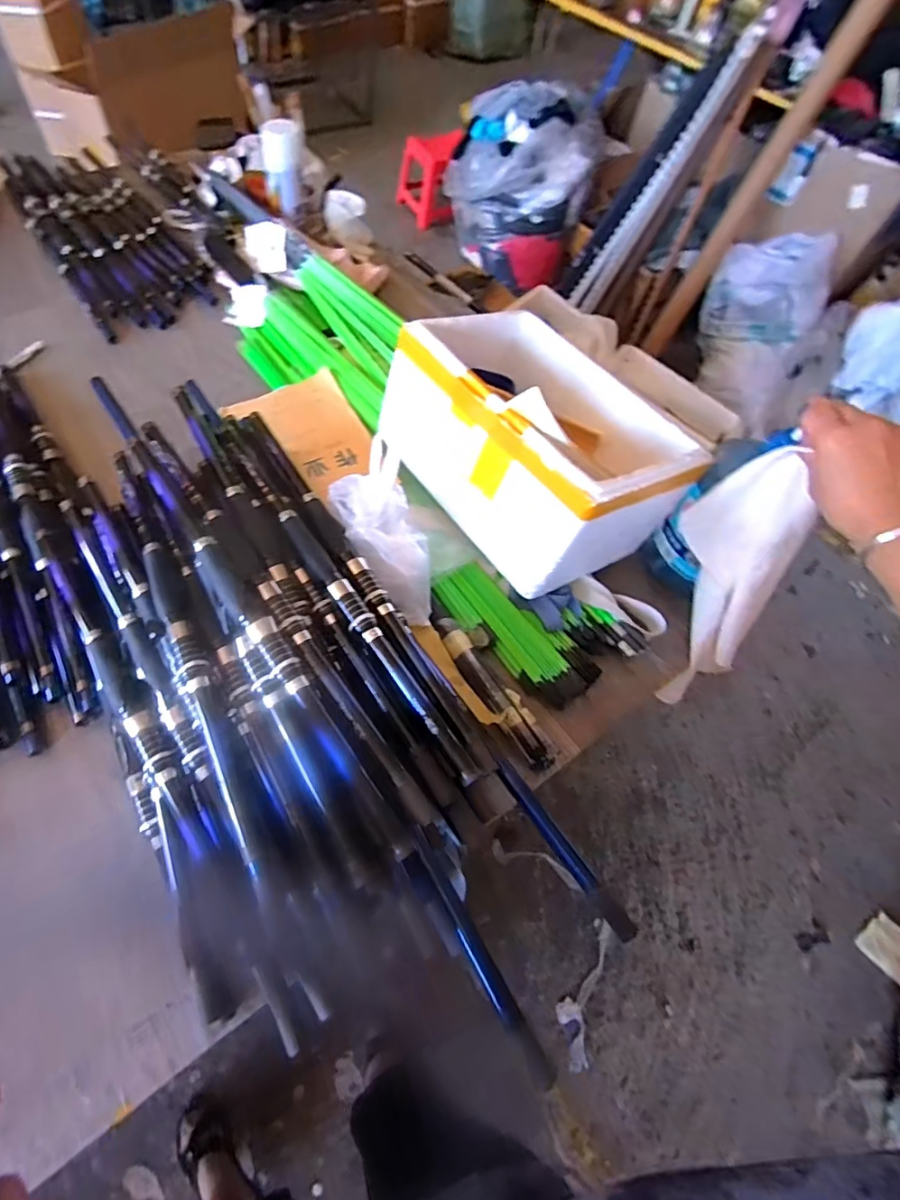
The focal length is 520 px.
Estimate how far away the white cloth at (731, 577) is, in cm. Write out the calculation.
Opposite edges: (803, 447), (657, 696)
True size ~ 34.0 cm
Apparent size = sqrt((803 - 657)**2 + (696 - 447)**2) = 289 px
Distance = focal length * true size / apparent size = 520 * 34.0 / 289 = 61.2 cm
